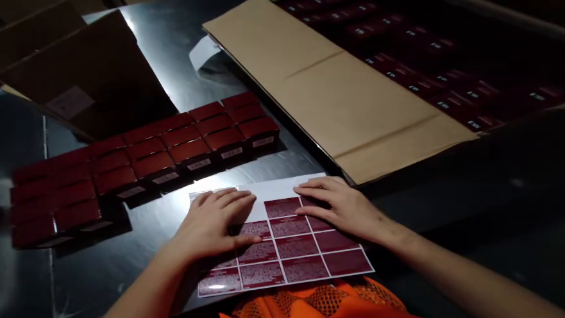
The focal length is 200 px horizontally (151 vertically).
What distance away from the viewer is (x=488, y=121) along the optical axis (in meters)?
0.415

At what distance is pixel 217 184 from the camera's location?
1.138ft

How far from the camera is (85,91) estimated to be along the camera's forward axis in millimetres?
294

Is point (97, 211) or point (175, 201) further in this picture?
point (175, 201)

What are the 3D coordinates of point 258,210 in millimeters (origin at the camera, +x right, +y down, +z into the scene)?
(-38, 113, 318)

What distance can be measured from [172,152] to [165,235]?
181 millimetres

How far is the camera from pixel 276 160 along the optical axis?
388 millimetres

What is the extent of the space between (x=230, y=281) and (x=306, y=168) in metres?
0.270

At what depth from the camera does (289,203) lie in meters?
0.332

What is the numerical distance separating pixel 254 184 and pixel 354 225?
0.568ft

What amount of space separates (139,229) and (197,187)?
0.133 meters

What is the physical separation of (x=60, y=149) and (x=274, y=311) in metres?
0.576

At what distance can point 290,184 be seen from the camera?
35.5cm

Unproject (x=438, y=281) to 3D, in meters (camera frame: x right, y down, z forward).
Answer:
(0.185, 0.195, 0.254)

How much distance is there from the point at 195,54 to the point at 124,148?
0.375 meters

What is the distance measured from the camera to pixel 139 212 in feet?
0.974

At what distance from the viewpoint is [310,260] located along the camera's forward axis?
0.921 ft

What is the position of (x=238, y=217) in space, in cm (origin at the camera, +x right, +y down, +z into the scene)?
(-6.7, 11.8, 29.0)

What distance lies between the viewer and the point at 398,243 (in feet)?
0.844

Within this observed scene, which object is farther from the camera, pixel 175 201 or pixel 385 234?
pixel 175 201

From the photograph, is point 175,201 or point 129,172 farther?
point 175,201
